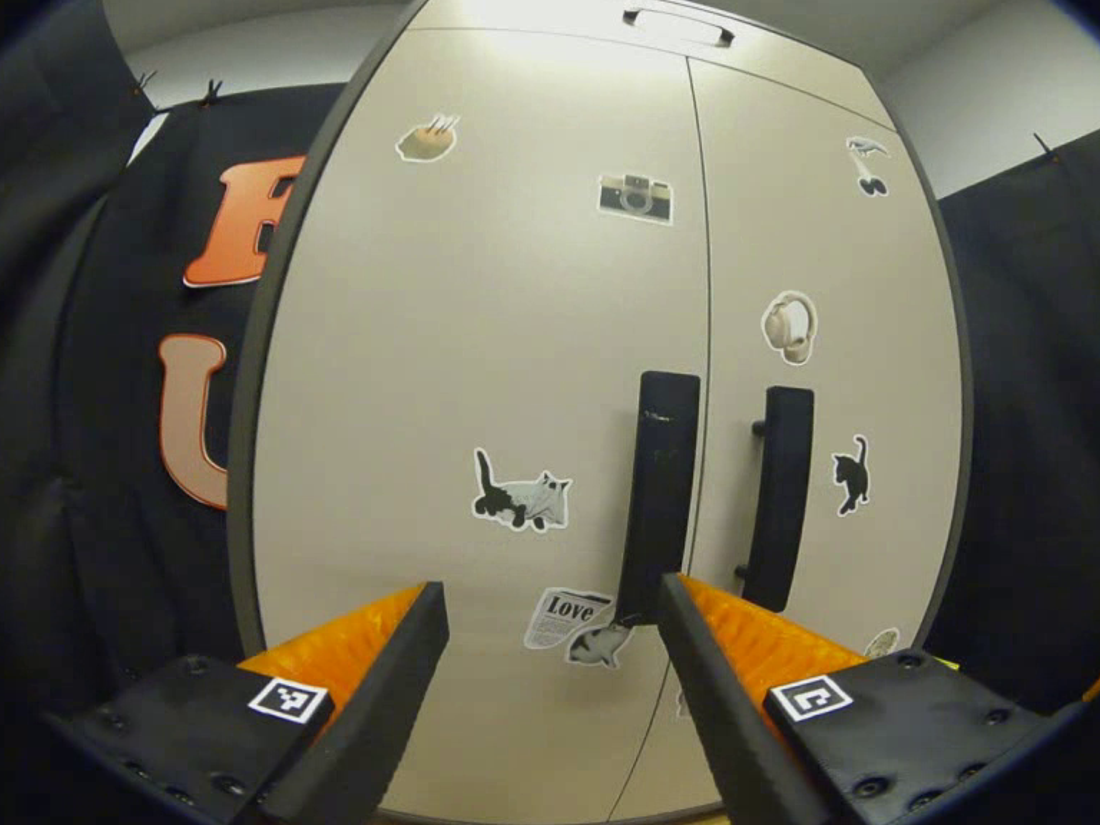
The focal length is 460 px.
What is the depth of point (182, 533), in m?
0.622
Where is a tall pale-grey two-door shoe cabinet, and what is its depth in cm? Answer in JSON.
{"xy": [555, 355], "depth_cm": 25.3}
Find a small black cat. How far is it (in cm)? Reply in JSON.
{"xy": [850, 474], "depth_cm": 25.4}
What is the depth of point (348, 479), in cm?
23.2
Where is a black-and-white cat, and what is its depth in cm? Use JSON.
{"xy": [522, 494], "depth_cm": 23.9}
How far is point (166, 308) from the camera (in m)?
0.642
